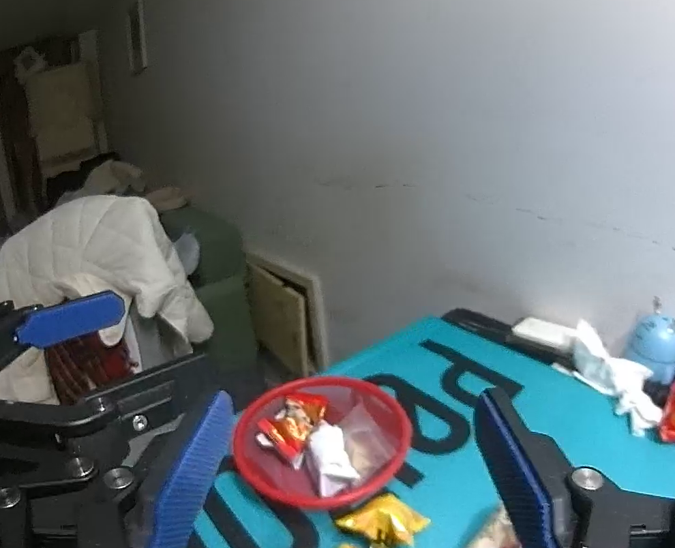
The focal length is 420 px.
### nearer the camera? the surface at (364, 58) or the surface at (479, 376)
the surface at (479, 376)

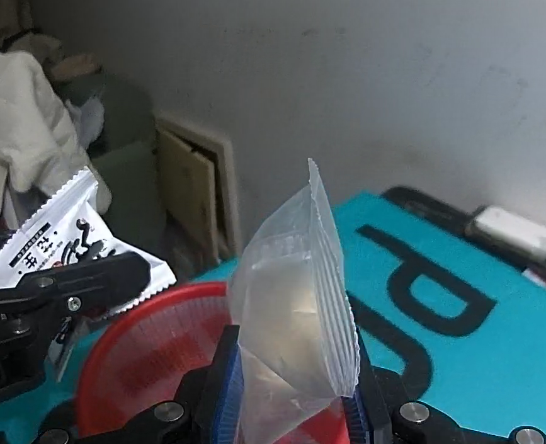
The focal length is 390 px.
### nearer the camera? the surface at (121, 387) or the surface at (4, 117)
the surface at (121, 387)

